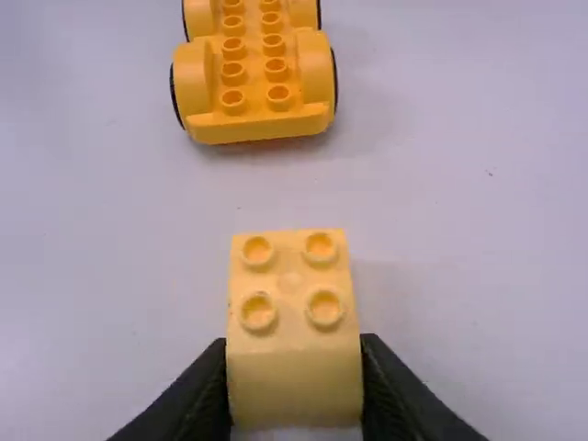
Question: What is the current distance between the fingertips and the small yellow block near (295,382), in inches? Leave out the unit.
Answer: 0.6

